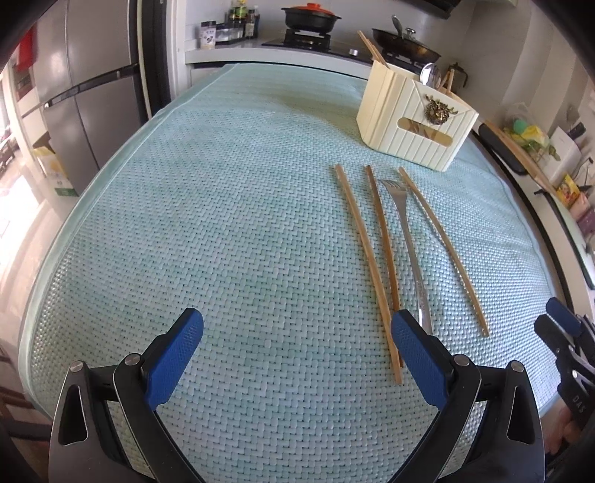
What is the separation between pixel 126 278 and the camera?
14.9cm

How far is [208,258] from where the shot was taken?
0.172m

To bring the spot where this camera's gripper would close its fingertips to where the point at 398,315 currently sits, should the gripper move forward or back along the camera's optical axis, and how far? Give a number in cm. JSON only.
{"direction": "back", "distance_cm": 2.9}

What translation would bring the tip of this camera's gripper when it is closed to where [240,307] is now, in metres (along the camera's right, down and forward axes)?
(-0.038, 0.008, 0.023)

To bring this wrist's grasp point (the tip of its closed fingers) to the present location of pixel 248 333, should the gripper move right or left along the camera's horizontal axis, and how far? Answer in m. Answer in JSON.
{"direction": "left", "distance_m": 0.031}

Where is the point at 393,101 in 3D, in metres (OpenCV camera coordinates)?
(0.126, -0.186, 0.234)

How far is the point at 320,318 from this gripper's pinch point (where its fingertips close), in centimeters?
3.5

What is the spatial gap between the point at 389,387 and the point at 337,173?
22.0 cm

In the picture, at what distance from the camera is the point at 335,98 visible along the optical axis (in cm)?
41.8

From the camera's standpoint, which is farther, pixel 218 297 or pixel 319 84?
pixel 319 84

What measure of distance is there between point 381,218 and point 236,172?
0.159 m

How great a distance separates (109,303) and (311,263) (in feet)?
0.555

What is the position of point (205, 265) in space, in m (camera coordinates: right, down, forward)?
(-0.070, 0.015, 0.168)

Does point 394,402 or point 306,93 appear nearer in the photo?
point 394,402

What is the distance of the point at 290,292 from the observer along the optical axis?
165 millimetres

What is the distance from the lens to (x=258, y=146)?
0.876 feet

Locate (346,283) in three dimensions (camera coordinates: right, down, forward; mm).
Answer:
(40, 29, 176)

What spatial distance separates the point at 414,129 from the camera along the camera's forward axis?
0.854ft

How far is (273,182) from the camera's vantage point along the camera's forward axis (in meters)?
0.230

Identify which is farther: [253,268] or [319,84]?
[319,84]

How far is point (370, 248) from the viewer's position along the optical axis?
19.3 cm

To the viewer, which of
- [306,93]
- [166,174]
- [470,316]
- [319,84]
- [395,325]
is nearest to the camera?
[395,325]

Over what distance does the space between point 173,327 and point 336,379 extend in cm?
10.5

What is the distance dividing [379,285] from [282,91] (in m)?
0.428

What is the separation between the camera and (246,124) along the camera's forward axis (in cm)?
29.8

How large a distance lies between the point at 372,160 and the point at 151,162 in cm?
28.9

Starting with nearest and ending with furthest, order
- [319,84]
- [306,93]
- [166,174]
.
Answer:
1. [166,174]
2. [306,93]
3. [319,84]
